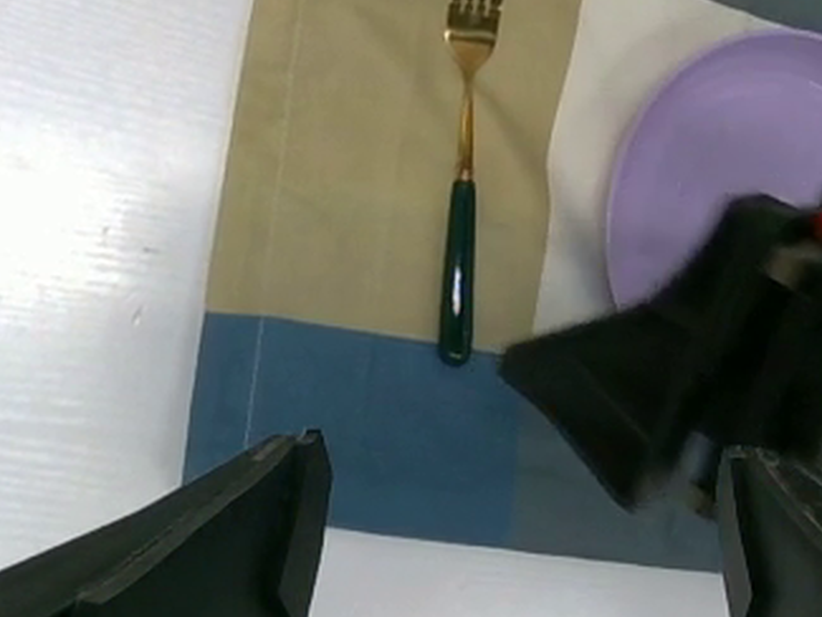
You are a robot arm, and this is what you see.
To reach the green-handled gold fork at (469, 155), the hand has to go left.
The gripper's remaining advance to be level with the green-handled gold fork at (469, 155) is 27 cm.
